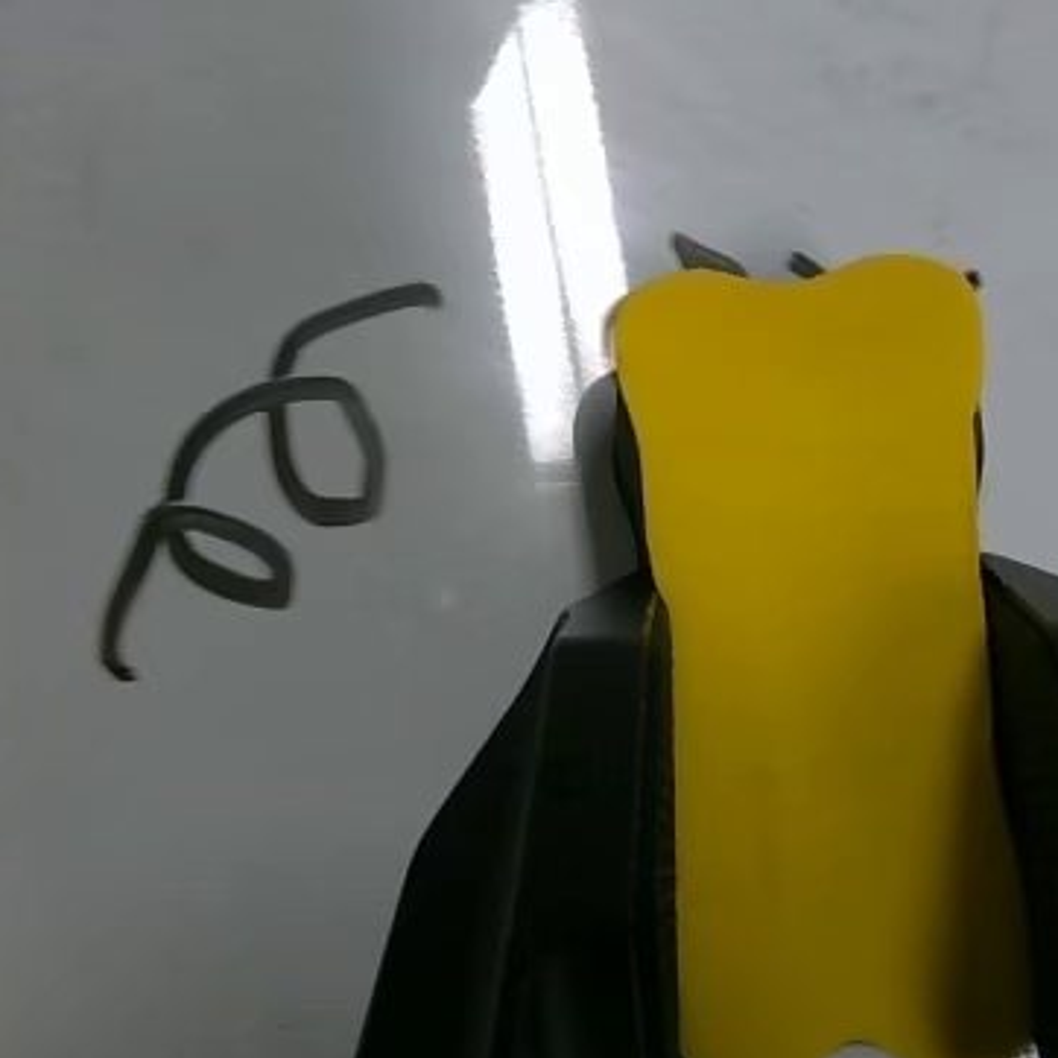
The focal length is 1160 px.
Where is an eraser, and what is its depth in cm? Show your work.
Location: (811, 685)
Opposite edges: (792, 279), (851, 1046)
Size in pixels = sqrt((851 - 792)^2 + (1046 - 279)^2) = 769 px
Physical size ≈ 6.0 cm
Distance from the camera = focal length * physical size / size in pixels = 1160 * 6.0 / 769 = 9.1 cm
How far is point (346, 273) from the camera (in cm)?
11.0
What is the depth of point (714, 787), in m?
0.085
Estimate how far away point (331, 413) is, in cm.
10.7
